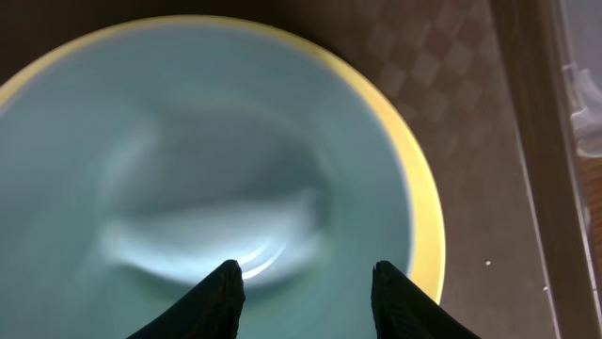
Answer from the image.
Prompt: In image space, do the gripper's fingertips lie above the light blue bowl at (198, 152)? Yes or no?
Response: no

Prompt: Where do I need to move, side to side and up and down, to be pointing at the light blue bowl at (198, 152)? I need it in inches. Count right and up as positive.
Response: -1.7, 0.9

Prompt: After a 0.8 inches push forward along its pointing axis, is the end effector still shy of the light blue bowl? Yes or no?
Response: yes

